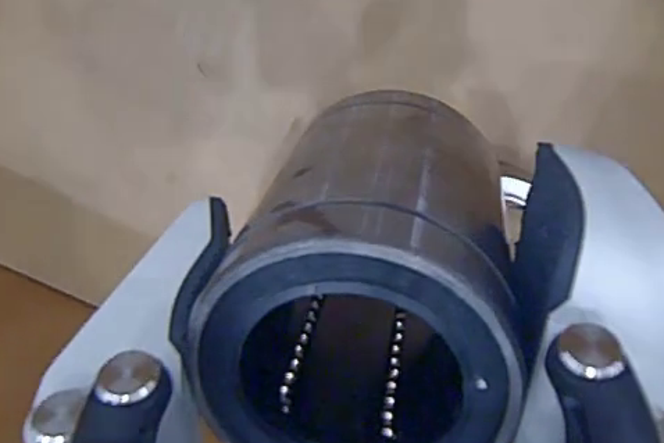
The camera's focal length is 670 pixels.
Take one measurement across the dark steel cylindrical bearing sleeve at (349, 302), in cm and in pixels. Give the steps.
Actual size ≈ 4.8 cm
Opposite edges: (186, 318), (510, 287)
Apparent size = √((510 − 186)² + (318 − 287)²) = 325 px
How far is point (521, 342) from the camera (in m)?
0.093
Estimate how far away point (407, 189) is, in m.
0.108
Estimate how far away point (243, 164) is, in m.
0.234
